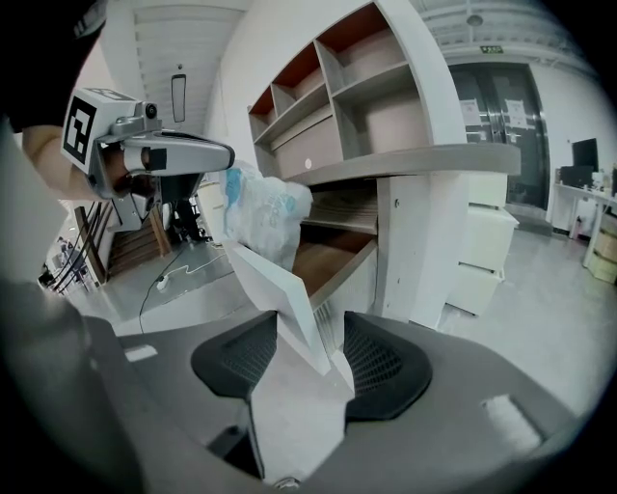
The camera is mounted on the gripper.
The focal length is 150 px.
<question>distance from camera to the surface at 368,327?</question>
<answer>approx. 7.9 cm</answer>
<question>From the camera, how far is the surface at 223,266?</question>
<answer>approx. 102.2 cm</answer>
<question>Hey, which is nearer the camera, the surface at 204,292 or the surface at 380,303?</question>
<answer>the surface at 380,303</answer>
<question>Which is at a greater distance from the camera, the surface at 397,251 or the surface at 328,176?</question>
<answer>the surface at 397,251</answer>
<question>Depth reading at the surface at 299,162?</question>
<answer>approx. 72.2 cm</answer>
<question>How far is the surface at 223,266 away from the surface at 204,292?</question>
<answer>approx. 31.0 cm</answer>
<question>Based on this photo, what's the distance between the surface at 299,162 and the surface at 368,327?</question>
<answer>approx. 80.7 cm</answer>
